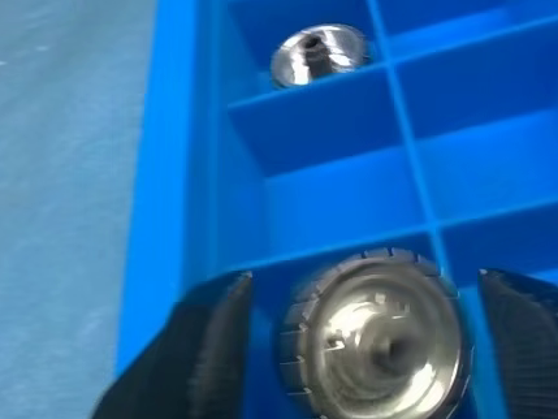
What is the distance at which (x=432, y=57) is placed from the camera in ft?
0.490

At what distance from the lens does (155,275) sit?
111 millimetres

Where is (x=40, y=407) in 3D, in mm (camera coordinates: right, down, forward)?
(-79, 66, 169)

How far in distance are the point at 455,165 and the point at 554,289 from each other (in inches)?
3.45

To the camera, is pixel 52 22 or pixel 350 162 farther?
pixel 52 22

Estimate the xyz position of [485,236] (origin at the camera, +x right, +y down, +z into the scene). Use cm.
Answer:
(5.0, 0.6, 12.0)

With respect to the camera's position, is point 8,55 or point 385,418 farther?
point 8,55

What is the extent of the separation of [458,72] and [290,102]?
0.169 ft

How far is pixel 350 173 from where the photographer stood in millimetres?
176

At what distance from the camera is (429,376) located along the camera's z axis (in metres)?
0.099

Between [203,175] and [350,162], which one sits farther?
[350,162]

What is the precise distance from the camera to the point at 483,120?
0.549 ft

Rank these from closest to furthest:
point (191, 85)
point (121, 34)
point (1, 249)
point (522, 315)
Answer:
point (522, 315) → point (191, 85) → point (1, 249) → point (121, 34)

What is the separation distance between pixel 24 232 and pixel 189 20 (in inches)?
4.83

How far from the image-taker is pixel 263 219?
0.170 metres

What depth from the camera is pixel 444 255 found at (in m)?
0.115

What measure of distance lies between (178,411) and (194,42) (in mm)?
121

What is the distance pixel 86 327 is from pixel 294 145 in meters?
0.098

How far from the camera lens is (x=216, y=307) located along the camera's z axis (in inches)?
3.29

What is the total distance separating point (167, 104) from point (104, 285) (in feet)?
0.265

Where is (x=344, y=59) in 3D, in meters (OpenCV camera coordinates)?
(0.022, -0.051, 0.177)

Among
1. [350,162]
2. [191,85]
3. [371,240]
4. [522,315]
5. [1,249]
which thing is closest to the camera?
[522,315]

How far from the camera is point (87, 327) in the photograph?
18.2 centimetres
